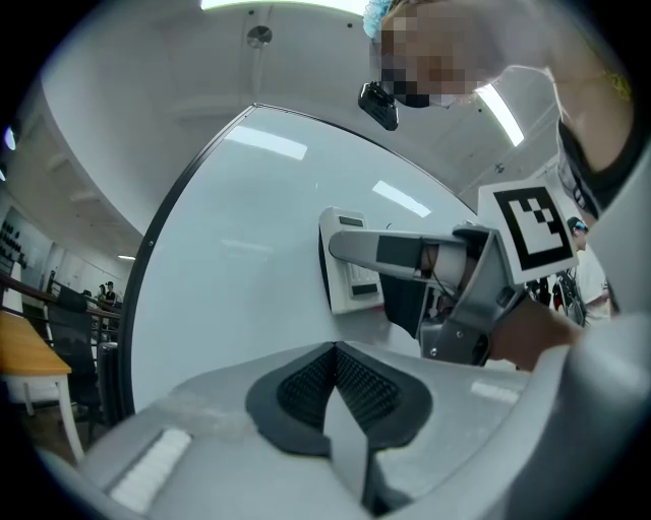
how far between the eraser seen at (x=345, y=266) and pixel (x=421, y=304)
Approximately 8.5 centimetres
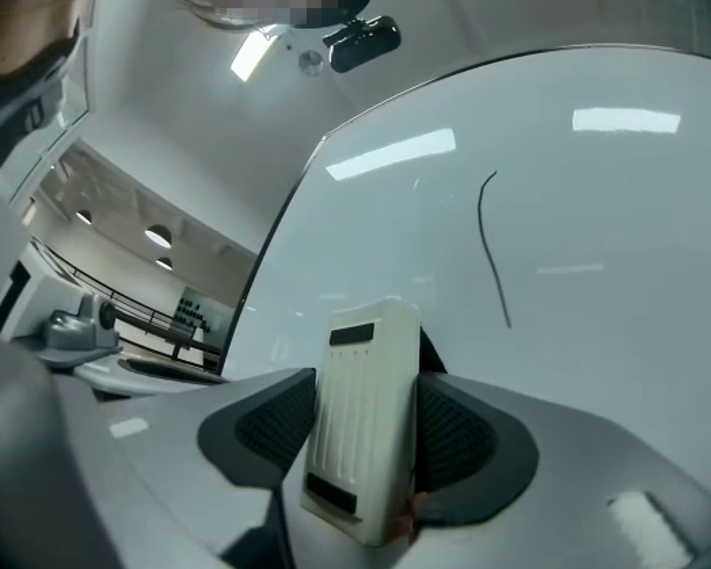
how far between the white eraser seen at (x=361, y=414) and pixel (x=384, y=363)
Approximately 2.4 centimetres
